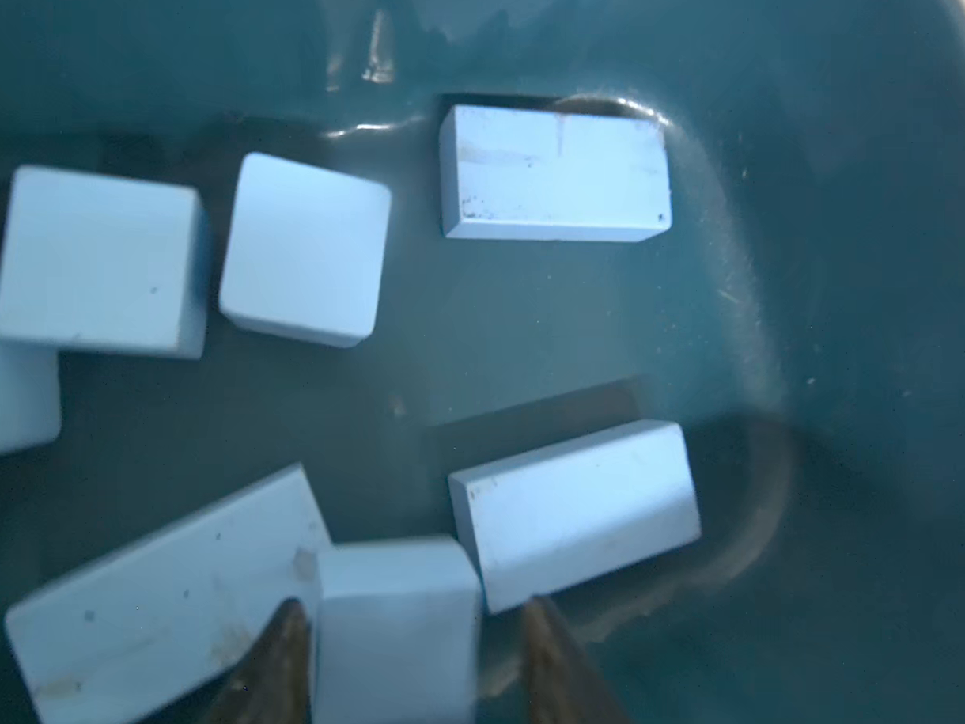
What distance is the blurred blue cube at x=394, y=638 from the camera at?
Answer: About 9.6 centimeters.
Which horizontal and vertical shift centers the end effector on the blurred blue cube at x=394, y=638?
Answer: Left: 0.4 centimeters; down: 0.3 centimeters.
